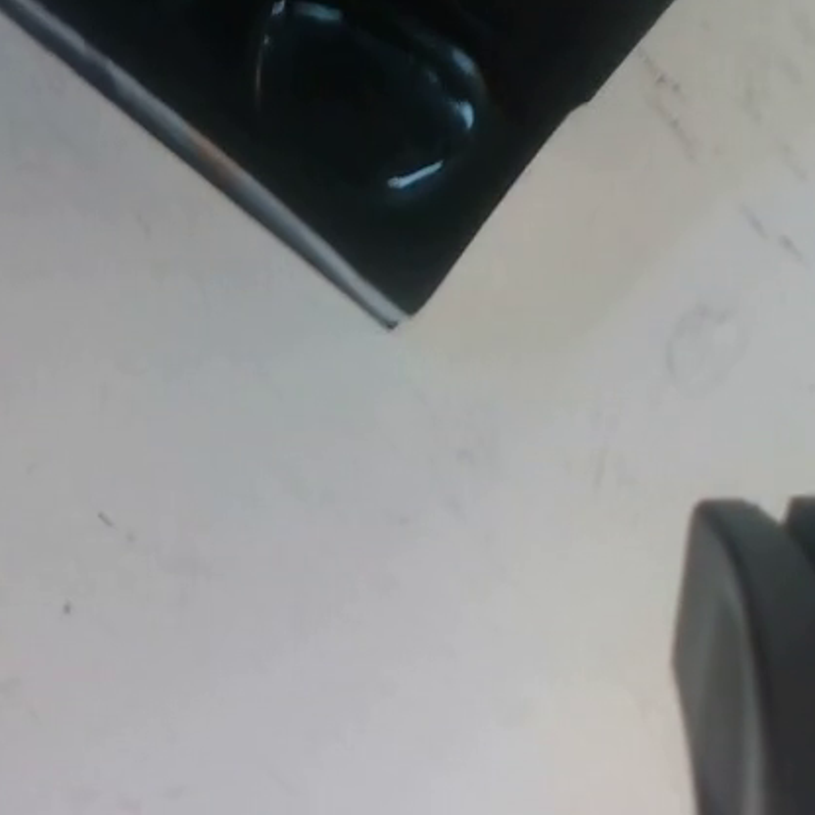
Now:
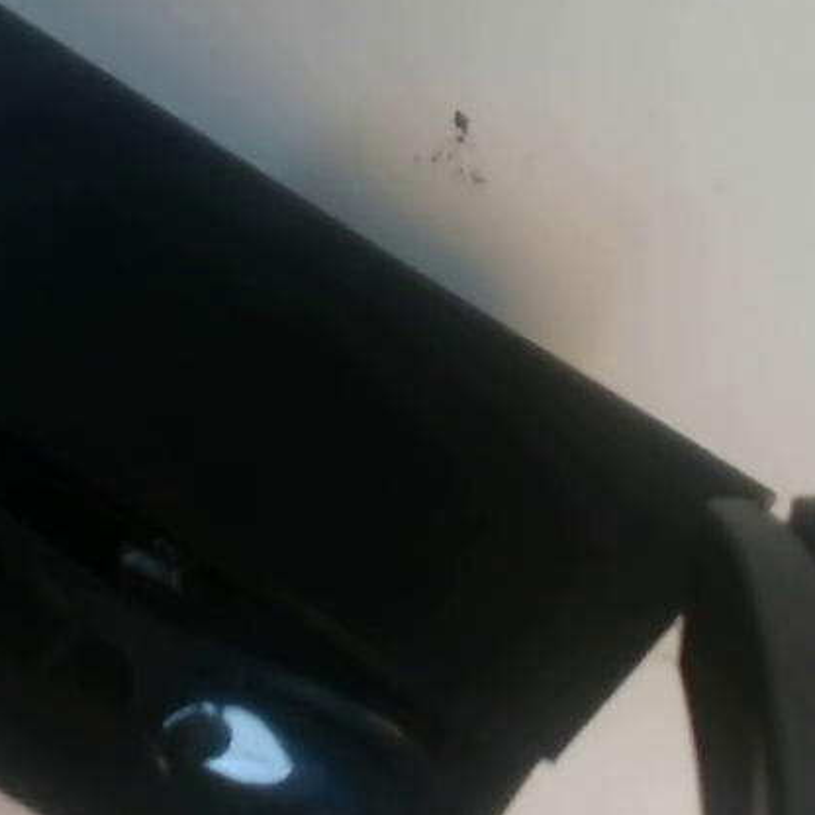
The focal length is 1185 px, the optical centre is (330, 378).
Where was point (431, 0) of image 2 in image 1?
out of view
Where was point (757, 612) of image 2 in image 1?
on the gripper
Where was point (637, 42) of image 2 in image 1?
out of view
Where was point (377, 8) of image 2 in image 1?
out of view
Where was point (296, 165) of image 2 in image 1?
out of view
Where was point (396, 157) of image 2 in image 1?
out of view
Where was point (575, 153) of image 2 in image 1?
out of view
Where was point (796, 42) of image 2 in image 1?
out of view
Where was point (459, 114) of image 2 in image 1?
out of view
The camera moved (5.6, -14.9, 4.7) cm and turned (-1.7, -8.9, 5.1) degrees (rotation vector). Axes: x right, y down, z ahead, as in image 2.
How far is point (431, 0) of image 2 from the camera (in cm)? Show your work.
In image 1: out of view, so can't triangulate
Depth by eye ≈ 25.6 cm
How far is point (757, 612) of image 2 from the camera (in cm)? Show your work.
In image 1: it moves with the camera, so can't triangulate
Depth by eye ≈ 9.6 cm
